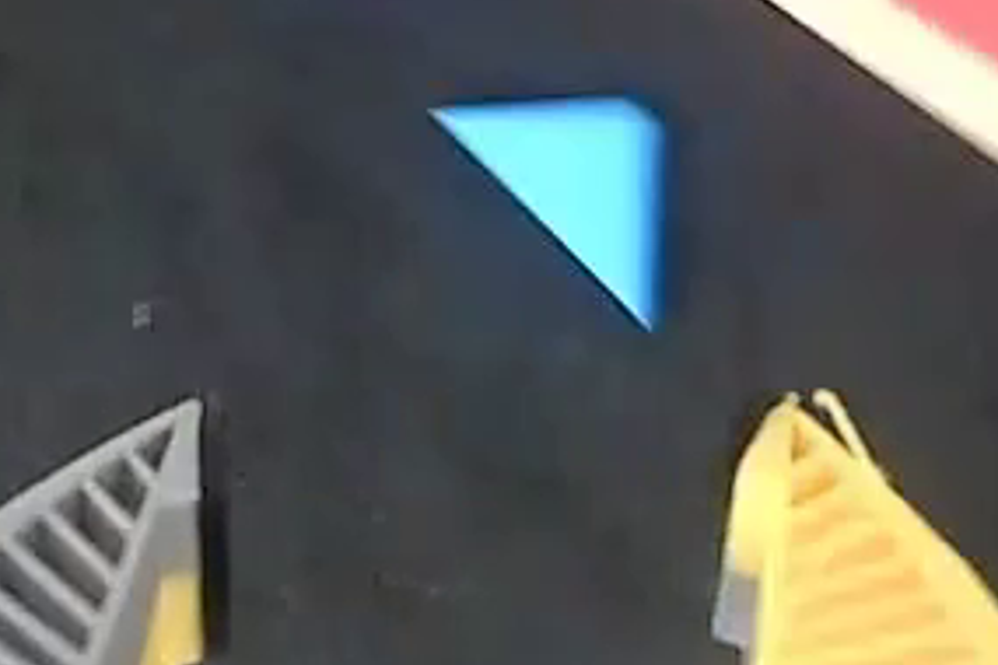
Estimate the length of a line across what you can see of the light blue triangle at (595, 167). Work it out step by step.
Actual span ≈ 2.7 cm
Endpoints: (540, 222), (653, 112)
Span in pixels = √((653 − 540)² + (222 − 112)²) = 158 px
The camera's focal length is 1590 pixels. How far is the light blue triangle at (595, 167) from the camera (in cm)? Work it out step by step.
Distance from the camera = focal length × actual span / span in pixels = 1590 × 2.7 / 158 = 27.2 cm
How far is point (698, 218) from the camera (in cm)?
25.8
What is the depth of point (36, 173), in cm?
31.5
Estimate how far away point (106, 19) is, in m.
0.303
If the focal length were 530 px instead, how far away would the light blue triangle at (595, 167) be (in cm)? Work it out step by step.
Distance from the camera = focal length × actual span / span in pixels = 530 × 2.7 / 158 = 9.1 cm
